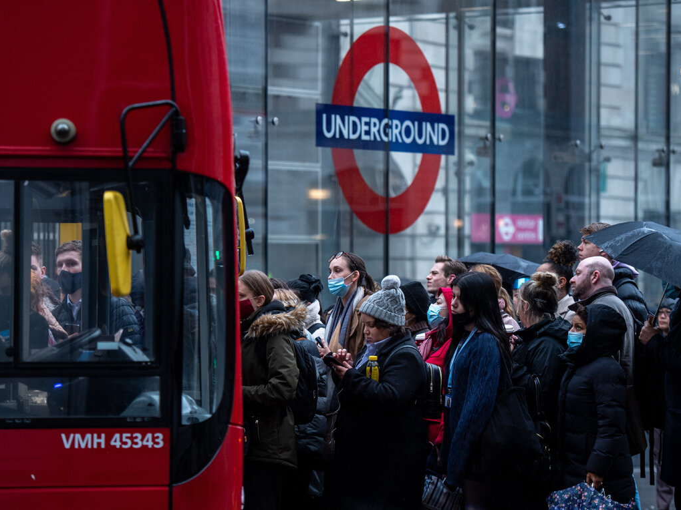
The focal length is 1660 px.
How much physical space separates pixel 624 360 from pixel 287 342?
98.5 inches

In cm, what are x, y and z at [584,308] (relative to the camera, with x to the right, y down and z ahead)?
(152, 34, 1041)

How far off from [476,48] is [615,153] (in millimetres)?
4143

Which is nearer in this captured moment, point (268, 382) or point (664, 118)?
point (268, 382)

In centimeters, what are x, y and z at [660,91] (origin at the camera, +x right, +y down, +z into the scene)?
(575, -295, 2992)

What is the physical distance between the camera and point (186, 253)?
658cm

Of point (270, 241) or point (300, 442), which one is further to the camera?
point (270, 241)

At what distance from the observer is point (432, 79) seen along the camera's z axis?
2511cm

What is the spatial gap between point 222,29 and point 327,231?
1607 centimetres

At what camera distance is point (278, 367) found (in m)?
9.47

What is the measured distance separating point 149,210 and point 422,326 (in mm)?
5058

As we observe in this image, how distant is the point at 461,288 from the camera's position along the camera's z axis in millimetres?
9765

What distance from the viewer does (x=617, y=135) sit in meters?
29.1

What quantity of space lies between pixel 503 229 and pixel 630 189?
12.1 feet

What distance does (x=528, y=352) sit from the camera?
35.5 feet

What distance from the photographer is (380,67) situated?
23.8m

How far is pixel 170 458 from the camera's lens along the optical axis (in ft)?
20.9

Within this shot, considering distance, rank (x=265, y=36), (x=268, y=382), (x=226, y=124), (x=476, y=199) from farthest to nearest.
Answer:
(x=476, y=199) > (x=265, y=36) > (x=268, y=382) > (x=226, y=124)

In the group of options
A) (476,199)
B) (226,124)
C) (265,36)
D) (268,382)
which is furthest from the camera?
(476,199)

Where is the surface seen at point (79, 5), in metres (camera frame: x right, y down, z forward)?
(-1.03, -0.99, 6.57)

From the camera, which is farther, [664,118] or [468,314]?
[664,118]

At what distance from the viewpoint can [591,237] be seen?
11.2m

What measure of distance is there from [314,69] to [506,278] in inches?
255
